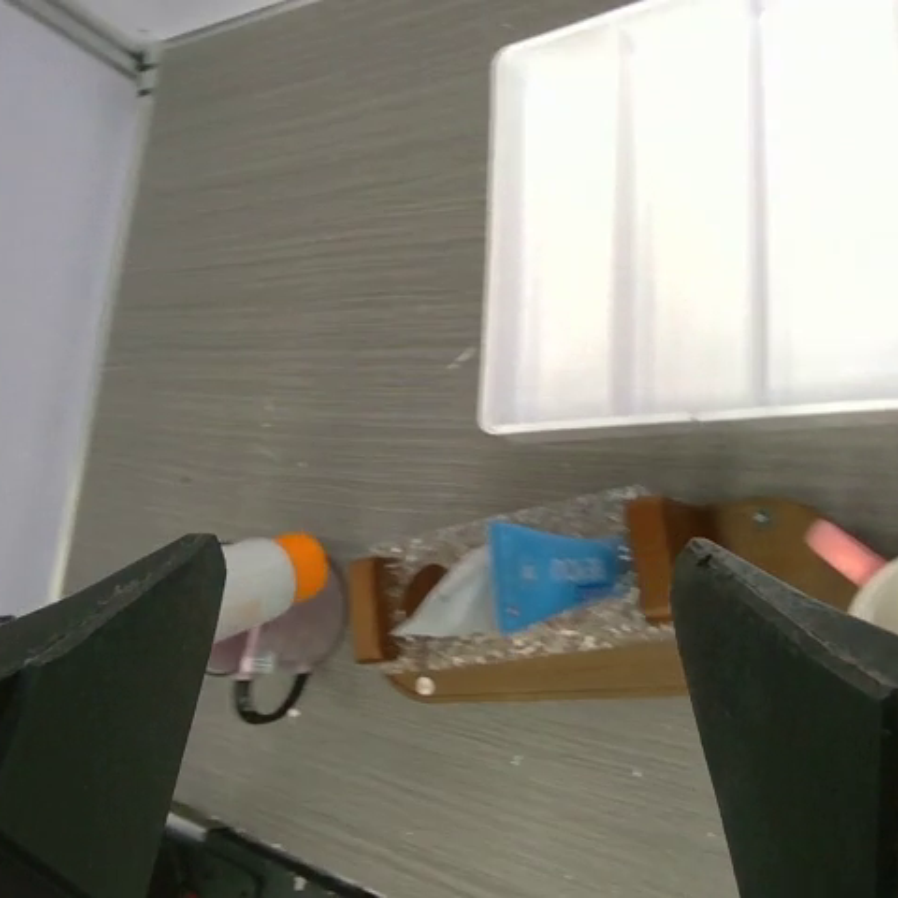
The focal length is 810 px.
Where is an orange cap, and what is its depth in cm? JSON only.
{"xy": [304, 550], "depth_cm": 32.1}
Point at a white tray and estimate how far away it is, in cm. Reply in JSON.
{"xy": [689, 309], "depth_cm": 49.0}
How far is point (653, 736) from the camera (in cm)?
46.5
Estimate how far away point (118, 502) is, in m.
0.761
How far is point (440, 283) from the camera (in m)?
0.598
